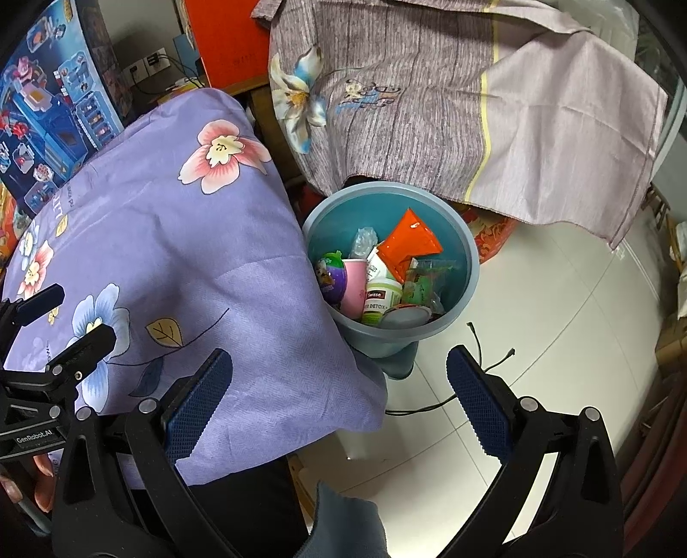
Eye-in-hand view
Question: Is the grey draped cloth at pixel (x=451, y=107) nearer than 70 cm to the camera or not?
Answer: Yes.

Question: Can you tell if point (x=252, y=165) is closer to the camera than the orange pouch at pixel (x=410, y=247)?
Answer: Yes.

Question: Which of the white tiled floor at pixel (x=558, y=344) and the pink cup at pixel (x=355, y=286) is at the front, depth-wise?
Answer: The pink cup.

Question: Checking: how far is the purple floral cloth at pixel (x=172, y=241) from my camera right now?
Answer: 26.6 cm.

Question: The purple printed cup at pixel (x=332, y=275) — depth?
Answer: 35.4 cm.

Question: Give me the depth of the white supplement bottle at pixel (x=380, y=298).
Answer: 36.1 cm.

Question: Which one is closer to the lens, the green wrapper at pixel (x=423, y=289) or point (x=219, y=248), in this image?
Answer: Point (x=219, y=248).

